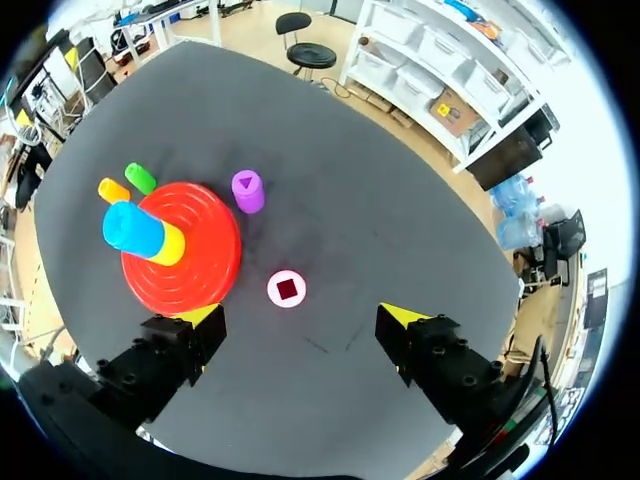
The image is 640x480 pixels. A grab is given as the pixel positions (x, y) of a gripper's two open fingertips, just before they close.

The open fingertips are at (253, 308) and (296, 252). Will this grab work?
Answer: Yes

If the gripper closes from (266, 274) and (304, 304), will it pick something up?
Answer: Yes

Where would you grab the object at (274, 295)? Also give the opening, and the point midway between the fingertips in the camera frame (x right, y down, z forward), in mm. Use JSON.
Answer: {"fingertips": [[275, 312], [296, 265]], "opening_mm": 56, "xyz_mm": [-23, 59, 220]}

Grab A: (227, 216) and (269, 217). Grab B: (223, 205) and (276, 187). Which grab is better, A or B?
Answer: B

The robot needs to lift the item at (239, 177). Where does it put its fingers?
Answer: [[228, 202], [271, 189]]

